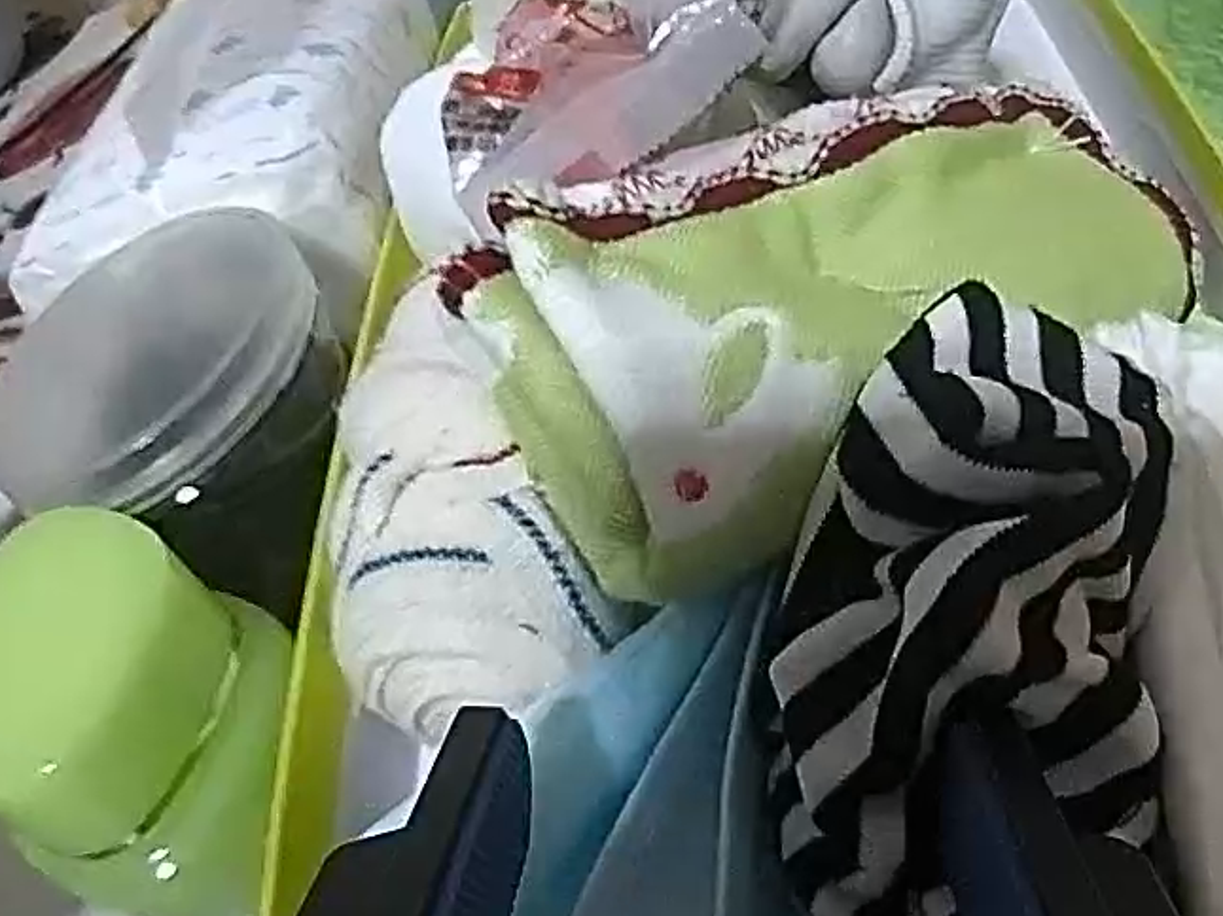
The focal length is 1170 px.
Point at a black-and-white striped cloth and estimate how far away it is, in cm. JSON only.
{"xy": [975, 542], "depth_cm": 11.0}
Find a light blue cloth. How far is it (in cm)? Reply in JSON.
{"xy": [657, 845], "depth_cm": 12.6}
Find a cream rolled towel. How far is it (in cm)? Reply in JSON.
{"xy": [445, 542], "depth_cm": 15.2}
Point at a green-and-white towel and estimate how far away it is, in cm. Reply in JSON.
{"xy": [824, 279], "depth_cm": 14.6}
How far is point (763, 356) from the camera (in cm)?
13.5
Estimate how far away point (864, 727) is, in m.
0.114
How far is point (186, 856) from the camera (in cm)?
14.1
